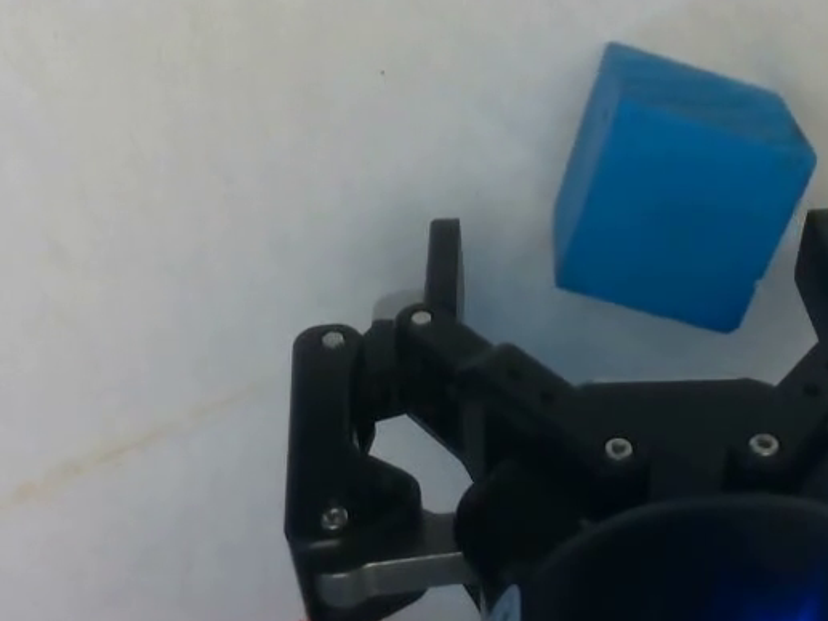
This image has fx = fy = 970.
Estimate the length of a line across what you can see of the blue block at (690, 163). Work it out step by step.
True size ≈ 6.3 cm
Endpoints: (646, 310), (718, 76)
Size in pixels = sqrt((718 - 646)^2 + (310 - 76)^2) = 245 px
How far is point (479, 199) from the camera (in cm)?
27.9
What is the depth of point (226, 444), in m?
0.331
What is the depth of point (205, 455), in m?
0.334
